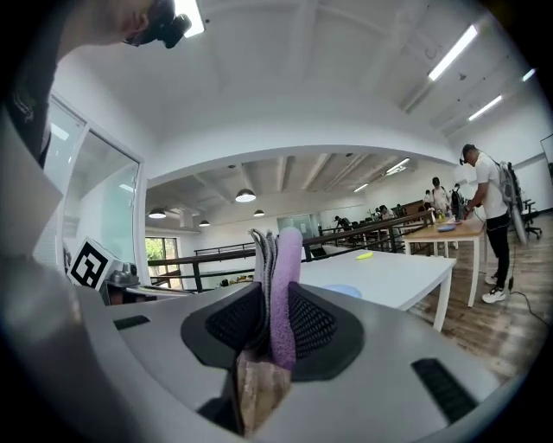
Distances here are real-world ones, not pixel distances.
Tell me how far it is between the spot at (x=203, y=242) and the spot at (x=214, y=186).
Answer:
about 3.54 meters
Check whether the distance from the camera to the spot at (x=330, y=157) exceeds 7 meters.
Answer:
no
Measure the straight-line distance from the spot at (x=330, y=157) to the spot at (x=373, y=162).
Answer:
about 2.01 meters
